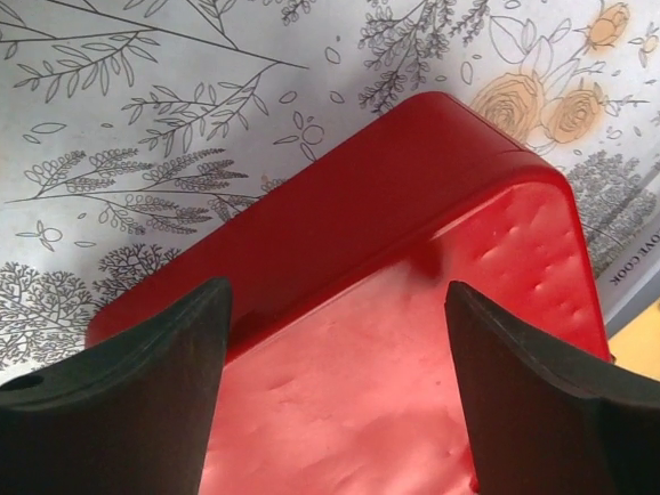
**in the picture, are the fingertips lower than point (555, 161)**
Yes.

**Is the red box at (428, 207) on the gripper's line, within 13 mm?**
No.

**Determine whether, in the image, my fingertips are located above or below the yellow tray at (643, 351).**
Above.

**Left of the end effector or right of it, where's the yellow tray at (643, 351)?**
right

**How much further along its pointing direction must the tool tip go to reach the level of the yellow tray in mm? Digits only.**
98

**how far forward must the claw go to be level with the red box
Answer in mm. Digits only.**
14

